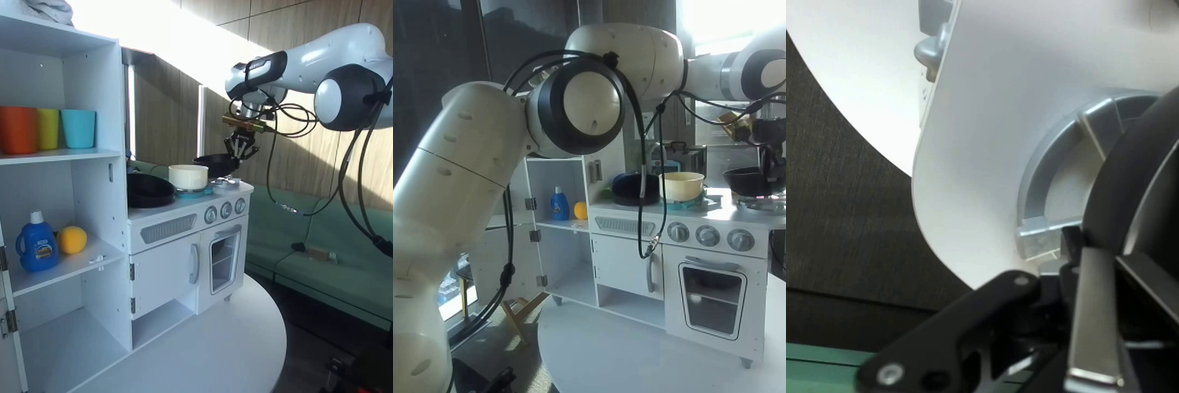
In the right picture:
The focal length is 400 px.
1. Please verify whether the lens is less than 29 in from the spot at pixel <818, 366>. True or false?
false
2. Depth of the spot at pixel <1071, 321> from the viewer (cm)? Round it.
About 9 cm.
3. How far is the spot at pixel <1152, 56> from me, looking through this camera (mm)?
The depth is 207 mm.
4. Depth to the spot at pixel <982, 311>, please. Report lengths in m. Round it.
It's 0.10 m away.
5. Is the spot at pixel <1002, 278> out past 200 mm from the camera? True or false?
false
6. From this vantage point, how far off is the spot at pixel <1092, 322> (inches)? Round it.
The spot at pixel <1092, 322> sits about 4 in away.
